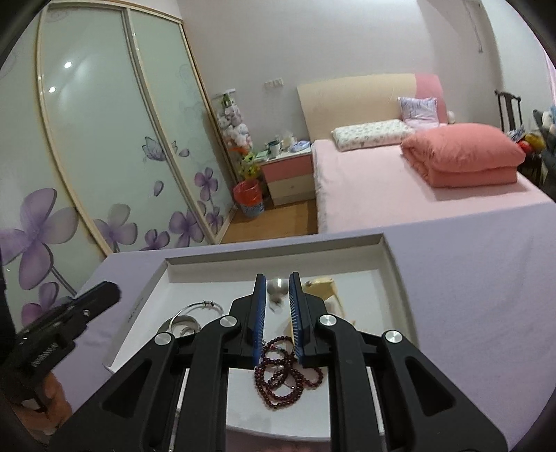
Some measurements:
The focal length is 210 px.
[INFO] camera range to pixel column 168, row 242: 1244mm.
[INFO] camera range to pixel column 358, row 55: 1413mm.
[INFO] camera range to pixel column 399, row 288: 175mm.
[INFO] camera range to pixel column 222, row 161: 2064mm.
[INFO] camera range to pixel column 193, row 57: 1569mm.
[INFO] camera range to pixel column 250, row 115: 1906mm.
